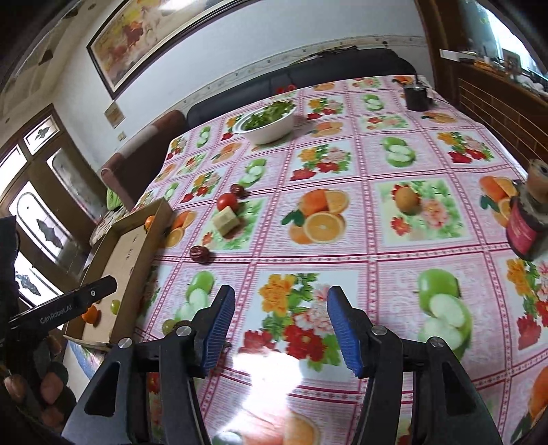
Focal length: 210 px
between point (311,307) and point (297,64) which is further from camera
point (297,64)
Please identify which of point (296,216) and point (317,257) is nearest the camera.
point (317,257)
What depth would a depth sensor at the camera report for point (320,77)?
1.116 m
In this image, which is closer: point (360,314) or point (262,398)?
point (360,314)
